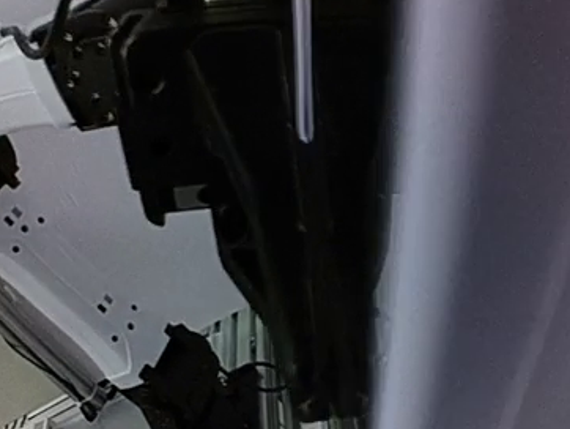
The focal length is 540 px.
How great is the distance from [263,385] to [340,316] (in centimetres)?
52.8

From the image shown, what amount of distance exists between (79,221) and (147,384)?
0.26m

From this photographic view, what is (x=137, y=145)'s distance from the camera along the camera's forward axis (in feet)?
0.46

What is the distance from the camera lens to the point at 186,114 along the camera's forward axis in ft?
0.43

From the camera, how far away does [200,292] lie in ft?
2.24

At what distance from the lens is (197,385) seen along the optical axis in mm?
467

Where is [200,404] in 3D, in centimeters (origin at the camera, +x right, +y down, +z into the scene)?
(-7.9, 16.9, 46.5)

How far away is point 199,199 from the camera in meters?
0.15

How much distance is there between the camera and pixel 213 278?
672 mm

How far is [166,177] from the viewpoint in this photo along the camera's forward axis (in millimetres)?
150

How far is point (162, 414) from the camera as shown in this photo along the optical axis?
1.473 ft

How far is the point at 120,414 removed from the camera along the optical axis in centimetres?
69.4

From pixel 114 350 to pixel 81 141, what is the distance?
259mm

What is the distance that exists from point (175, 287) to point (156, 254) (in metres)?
0.05

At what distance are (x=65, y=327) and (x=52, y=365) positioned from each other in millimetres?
333

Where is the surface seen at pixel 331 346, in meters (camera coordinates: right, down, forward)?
(0.007, 0.020, 0.079)

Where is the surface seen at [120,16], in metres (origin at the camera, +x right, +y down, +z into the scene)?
(-0.071, -0.083, 0.213)

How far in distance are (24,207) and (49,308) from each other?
0.270 feet
